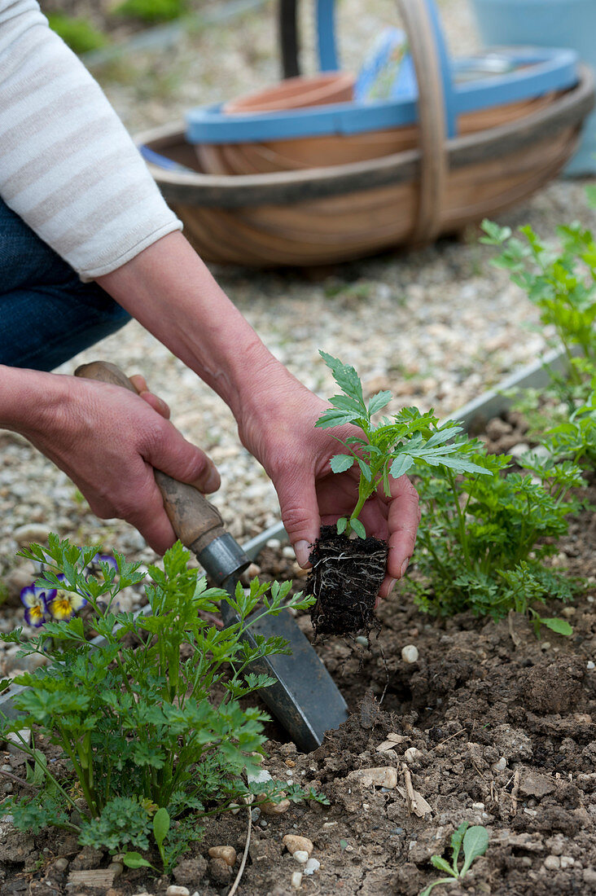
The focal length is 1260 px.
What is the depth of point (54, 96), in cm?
86.7
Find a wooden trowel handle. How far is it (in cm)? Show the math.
Position in the image: (173, 492)
Edge pixels: (94, 361), (207, 544)
Size in the image = sqrt((207 - 94)^2 + (544 - 361)^2) = 215 px
True size: about 14.5 cm
Depth = focal length * true size / size in the image = 1260 * 14.5 / 215 = 85.0 cm
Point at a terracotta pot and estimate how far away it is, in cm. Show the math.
Position in the image: (296, 94)
Edge pixels: (223, 108), (353, 83)
Size in the image = sqrt((353 - 223)^2 + (108 - 83)^2) = 132 px
True size: about 18.1 cm
Depth = focal length * true size / size in the image = 1260 * 18.1 / 132 = 172.8 cm
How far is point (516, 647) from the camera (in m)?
0.86
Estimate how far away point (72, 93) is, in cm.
87.0
